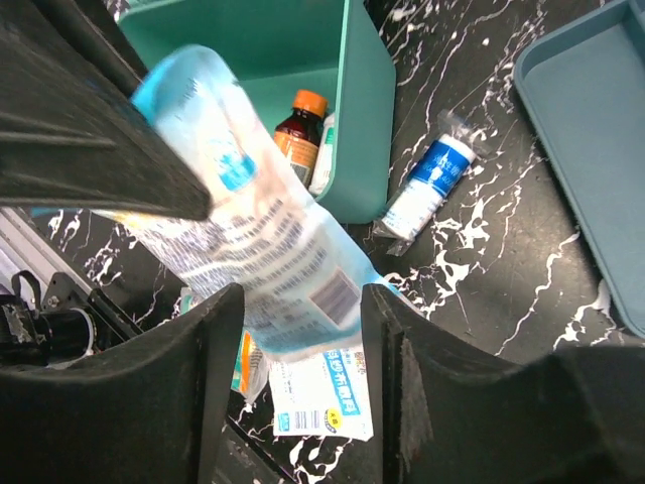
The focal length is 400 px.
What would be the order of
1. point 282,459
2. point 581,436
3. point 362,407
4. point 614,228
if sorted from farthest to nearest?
point 282,459, point 362,407, point 614,228, point 581,436

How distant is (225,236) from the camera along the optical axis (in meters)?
0.14

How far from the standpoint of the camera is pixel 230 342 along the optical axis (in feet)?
0.42

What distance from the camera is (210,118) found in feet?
0.37

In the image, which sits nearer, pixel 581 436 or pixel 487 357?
pixel 581 436

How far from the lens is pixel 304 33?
327 mm

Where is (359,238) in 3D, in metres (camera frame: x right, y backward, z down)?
(0.032, -0.351, -0.006)

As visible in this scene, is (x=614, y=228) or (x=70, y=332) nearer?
(x=614, y=228)

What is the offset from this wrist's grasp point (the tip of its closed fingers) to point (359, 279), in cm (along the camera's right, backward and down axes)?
(2.3, -1.4, -0.3)

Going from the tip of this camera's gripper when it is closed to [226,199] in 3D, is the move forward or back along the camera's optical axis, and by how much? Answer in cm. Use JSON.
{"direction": "back", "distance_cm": 2.2}

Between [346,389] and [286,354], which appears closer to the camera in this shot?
[286,354]

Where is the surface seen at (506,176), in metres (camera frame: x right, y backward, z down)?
(0.140, -0.302, -0.053)

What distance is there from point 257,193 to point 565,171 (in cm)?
25.1

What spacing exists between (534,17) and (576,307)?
21.9cm

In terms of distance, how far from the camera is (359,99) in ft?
0.85

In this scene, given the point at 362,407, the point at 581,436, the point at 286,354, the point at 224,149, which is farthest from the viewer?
the point at 362,407

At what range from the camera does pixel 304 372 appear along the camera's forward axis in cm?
34.8

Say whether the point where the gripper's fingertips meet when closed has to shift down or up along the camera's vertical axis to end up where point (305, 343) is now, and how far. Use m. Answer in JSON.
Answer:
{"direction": "down", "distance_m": 0.025}

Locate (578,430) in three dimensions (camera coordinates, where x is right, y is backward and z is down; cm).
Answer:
(2.3, -3.6, 1.7)

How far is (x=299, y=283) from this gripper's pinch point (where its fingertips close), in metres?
0.003

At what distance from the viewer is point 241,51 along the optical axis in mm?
352

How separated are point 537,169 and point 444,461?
0.28 metres

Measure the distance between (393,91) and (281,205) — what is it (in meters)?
0.24

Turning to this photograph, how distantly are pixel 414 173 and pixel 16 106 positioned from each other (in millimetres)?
251

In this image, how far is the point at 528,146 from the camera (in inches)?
11.66

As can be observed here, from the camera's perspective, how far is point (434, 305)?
1.047 feet
